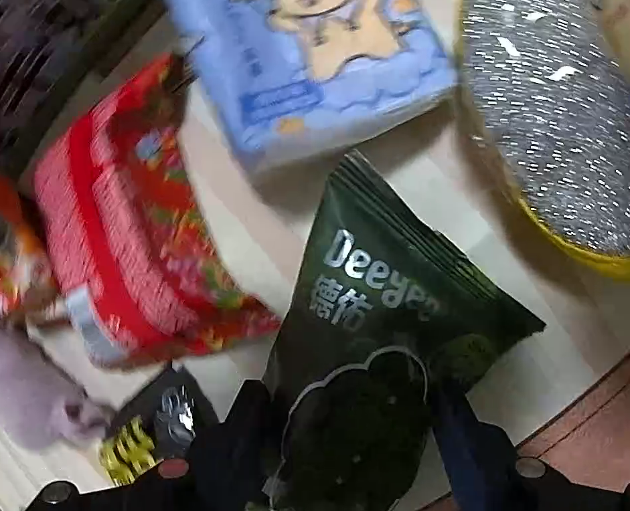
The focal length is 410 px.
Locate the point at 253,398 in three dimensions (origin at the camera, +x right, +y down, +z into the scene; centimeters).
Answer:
(-1.6, 3.6, 9.8)

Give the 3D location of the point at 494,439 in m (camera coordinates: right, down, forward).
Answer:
(0.039, 0.040, 0.077)

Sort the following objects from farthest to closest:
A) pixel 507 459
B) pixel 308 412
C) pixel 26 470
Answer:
pixel 26 470 → pixel 308 412 → pixel 507 459

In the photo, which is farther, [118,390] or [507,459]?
[118,390]

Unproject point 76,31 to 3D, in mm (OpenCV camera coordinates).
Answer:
(-74, -69, 97)

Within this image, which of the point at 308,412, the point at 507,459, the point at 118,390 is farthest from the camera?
the point at 118,390

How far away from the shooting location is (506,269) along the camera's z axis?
103mm

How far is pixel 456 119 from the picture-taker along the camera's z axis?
10.3 cm

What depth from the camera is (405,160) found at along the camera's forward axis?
0.11m

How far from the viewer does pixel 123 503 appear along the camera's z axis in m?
0.06

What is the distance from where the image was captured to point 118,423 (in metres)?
0.13

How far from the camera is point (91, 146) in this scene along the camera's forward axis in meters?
0.10

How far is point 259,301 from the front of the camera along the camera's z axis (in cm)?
11.8

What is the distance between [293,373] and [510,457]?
0.185 feet

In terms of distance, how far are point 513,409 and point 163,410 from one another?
4.39 inches

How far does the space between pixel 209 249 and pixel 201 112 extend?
42 millimetres

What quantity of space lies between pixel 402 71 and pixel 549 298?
73mm

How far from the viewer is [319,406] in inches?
3.89

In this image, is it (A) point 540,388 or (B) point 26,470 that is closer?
(A) point 540,388

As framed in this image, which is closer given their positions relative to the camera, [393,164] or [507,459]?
[507,459]

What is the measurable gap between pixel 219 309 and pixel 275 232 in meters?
0.03

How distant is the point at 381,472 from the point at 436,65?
10.8cm

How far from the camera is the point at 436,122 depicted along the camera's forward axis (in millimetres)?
104
